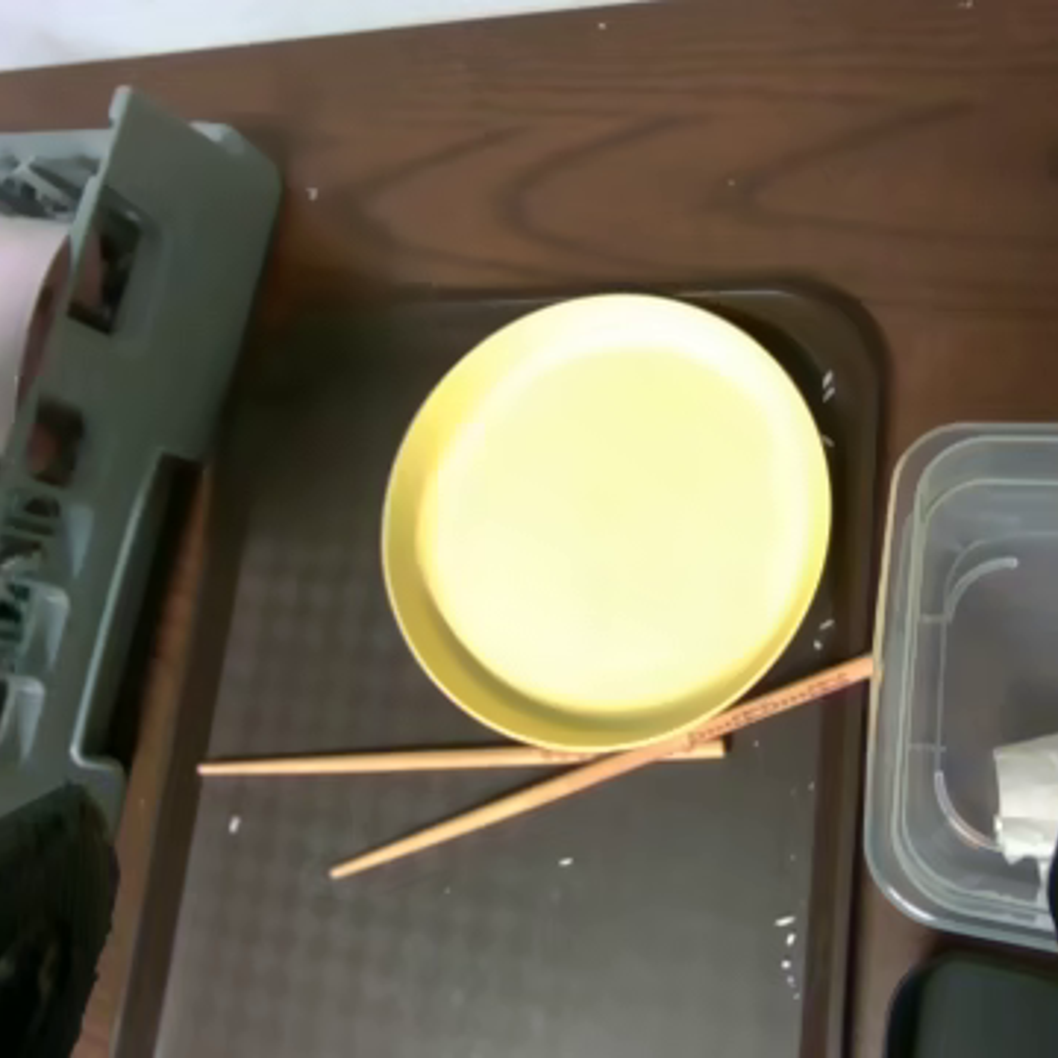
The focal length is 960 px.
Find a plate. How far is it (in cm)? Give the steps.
Pixel: (609, 504)
Endpoints: (399, 625), (812, 418)
Size in pixels = sqrt((812 - 399)^2 + (625 - 418)^2) = 462 px
Actual size ≈ 18.6 cm
Depth = focal length * actual size / size in pixels = 960 * 18.6 / 462 = 38.6 cm
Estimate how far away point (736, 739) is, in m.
0.357
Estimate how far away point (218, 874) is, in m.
0.418
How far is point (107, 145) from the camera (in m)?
0.403
